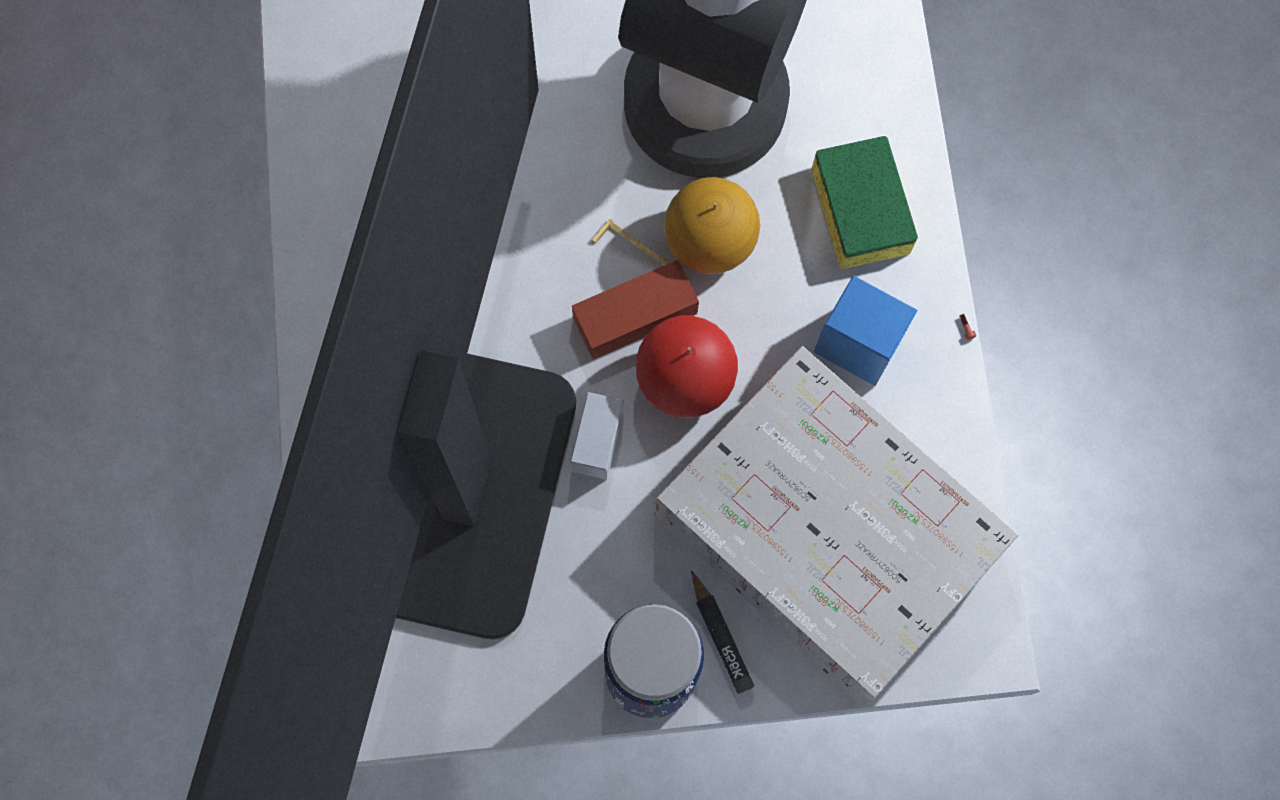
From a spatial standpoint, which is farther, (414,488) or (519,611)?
(519,611)

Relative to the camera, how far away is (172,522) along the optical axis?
2172mm

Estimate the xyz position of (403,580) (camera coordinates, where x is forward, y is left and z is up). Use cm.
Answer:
(114.3, 16.9, -12.9)

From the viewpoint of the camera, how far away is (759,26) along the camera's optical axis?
1.156 meters

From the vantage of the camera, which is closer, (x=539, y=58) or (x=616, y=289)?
(x=616, y=289)

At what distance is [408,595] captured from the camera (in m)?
1.238

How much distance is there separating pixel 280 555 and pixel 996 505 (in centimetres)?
67.4

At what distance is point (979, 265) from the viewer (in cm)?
228.8

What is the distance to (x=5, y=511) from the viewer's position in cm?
217.3

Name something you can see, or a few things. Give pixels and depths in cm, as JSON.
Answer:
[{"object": "jar", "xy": [652, 660], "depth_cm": 110.4}, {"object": "marker", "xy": [722, 637], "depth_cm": 122.7}]

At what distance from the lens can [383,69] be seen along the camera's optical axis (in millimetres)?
1372

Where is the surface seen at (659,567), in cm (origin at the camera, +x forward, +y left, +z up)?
(125.7, -1.5, -13.2)

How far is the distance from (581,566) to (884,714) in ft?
3.199

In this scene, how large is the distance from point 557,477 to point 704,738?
3.053 ft

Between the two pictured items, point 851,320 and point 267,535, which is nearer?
point 267,535

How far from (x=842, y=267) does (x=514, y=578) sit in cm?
37.2

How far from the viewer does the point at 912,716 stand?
2.112 metres

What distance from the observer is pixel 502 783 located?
208.2cm
